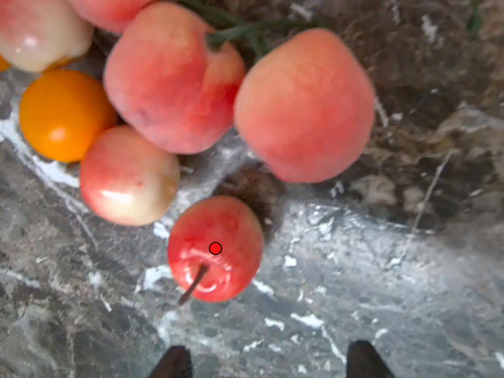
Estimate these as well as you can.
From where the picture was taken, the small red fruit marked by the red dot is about 12.0 centimetres away.
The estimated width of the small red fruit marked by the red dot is 3.3 centimetres.
